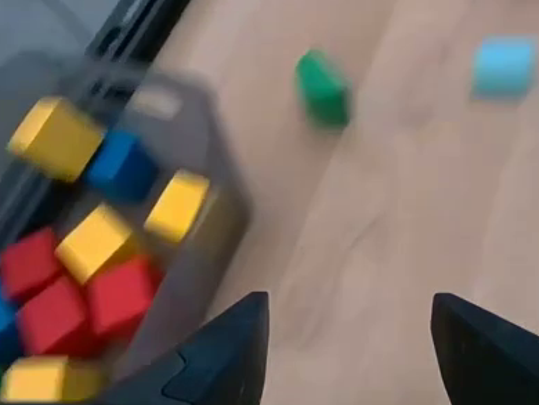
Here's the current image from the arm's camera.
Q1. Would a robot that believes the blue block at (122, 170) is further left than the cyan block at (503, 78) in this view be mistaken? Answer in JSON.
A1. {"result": "no"}

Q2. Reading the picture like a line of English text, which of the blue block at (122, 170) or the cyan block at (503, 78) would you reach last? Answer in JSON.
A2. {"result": "the cyan block"}

